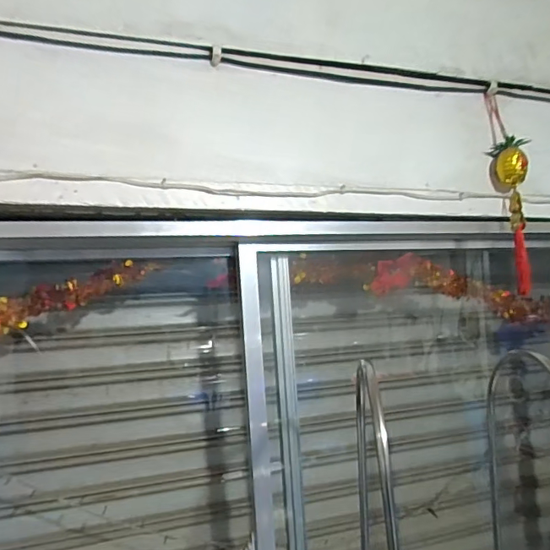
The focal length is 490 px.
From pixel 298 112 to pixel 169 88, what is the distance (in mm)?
213

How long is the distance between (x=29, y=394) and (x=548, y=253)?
3.655 feet

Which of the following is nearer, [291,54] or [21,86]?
[21,86]

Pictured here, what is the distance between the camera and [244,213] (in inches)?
32.01

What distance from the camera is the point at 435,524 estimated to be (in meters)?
1.073

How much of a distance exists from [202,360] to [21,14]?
66.1cm

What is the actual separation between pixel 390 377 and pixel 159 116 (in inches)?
35.30

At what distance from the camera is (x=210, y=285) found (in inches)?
35.00

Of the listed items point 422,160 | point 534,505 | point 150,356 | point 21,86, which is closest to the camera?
point 21,86

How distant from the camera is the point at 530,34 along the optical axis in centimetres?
100.0

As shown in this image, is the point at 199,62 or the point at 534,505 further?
the point at 534,505

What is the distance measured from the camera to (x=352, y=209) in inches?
33.78

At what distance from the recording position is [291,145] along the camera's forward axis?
2.738 feet

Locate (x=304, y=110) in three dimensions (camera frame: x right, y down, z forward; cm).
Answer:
(5.2, -28.0, 85.5)

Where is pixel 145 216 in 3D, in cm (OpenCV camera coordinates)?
(-20.6, -9.2, 80.7)

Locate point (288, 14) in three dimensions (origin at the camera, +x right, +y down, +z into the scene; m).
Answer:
(0.025, -0.436, 0.851)

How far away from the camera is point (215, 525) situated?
3.288 feet

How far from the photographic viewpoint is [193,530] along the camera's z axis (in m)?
0.991

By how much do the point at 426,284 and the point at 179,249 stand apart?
518 mm

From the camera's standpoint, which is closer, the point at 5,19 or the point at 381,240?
the point at 5,19

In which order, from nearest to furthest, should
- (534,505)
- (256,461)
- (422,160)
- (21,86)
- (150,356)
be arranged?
(21,86), (256,461), (422,160), (150,356), (534,505)

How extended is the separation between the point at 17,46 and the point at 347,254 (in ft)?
2.038

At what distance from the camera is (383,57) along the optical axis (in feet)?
2.963
